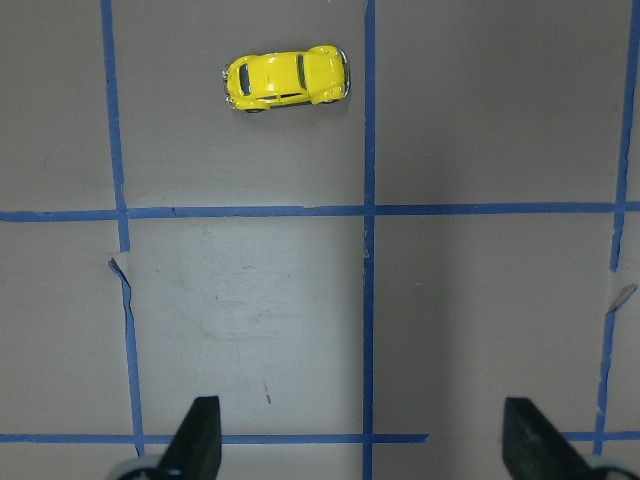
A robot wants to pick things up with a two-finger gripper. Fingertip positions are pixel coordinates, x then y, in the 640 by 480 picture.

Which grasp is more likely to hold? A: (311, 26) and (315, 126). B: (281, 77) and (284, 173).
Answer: A

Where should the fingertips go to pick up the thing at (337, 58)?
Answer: [[283, 45], [291, 117]]

